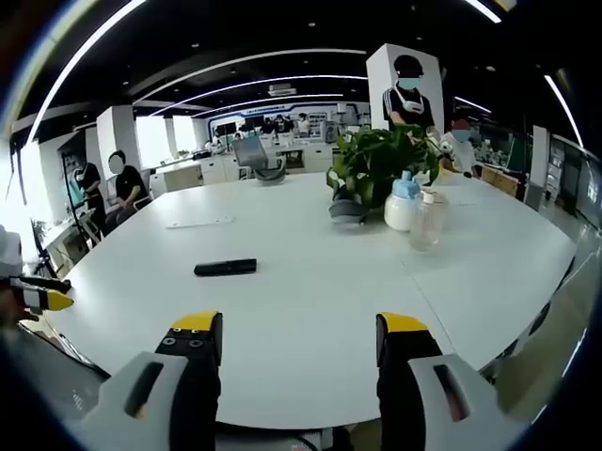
### Work out how far the spot at pixel (332, 210) is from the camera's viewpoint. Tell me briefly.
In this image, the depth of the spot at pixel (332, 210) is roughly 55.3 cm.

### Find a potted green plant. Give the pixel, then the depth in centimeters.
(376, 164), 49.3 cm

